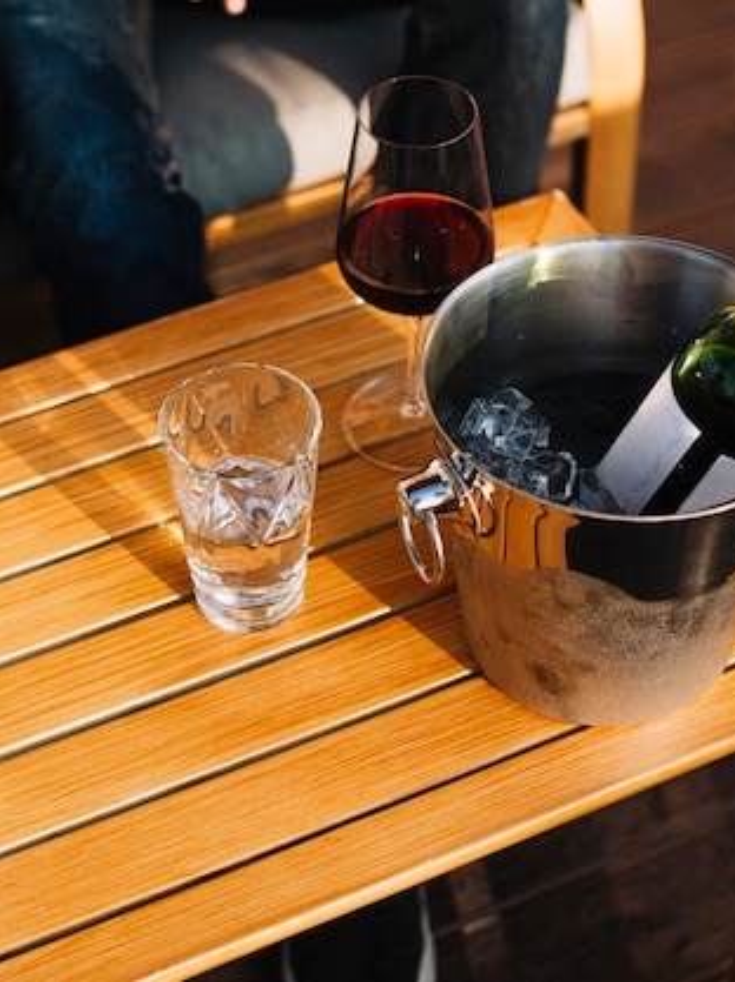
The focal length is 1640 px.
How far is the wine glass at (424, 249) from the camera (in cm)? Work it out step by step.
Edge pixels: (414, 74), (414, 470)
Real size ~ 25.5 cm
Size in pixels = 470 - 74 = 396 px
Depth = focal length * real size / size in pixels = 1640 * 25.5 / 396 = 105.6 cm
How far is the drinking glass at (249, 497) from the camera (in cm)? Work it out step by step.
Edge pixels: (227, 364), (283, 622)
Real size ~ 16.6 cm
Size in pixels = sqrt((283 - 227)**2 + (622 - 364)**2) = 264 px
Depth = focal length * real size / size in pixels = 1640 * 16.6 / 264 = 103.1 cm
